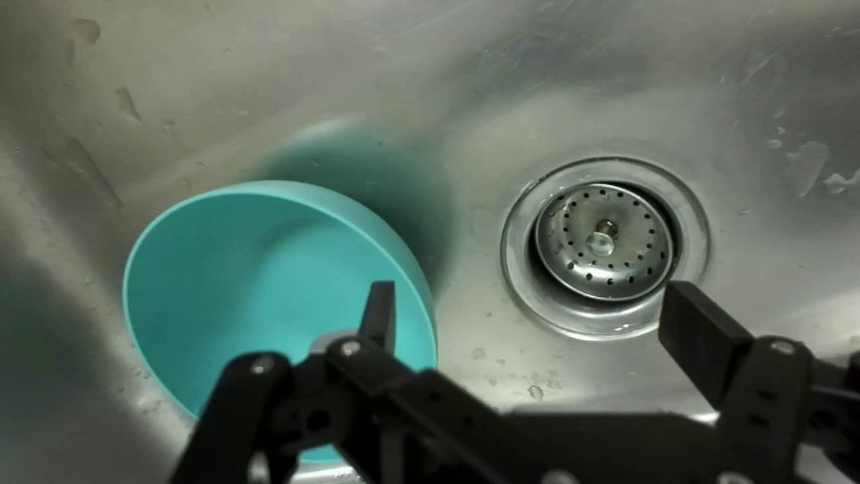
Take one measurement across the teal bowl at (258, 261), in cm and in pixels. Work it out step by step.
Real size ≈ 15.9 cm
Edge pixels: (126, 319), (415, 259)
Size in pixels = √((415 - 126)² + (319 - 259)²) = 295 px
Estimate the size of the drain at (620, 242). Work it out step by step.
Real size ≈ 7.7 cm
Edge pixels: (535, 242), (672, 242)
Size in pixels = 672 - 535 = 137 px
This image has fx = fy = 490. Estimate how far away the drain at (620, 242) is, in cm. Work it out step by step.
Distance = focal length × real size / size in pixels = 490 × 7.7 / 137 = 27.5 cm
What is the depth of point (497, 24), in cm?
24.2
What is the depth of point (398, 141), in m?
0.277
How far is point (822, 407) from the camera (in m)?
0.112
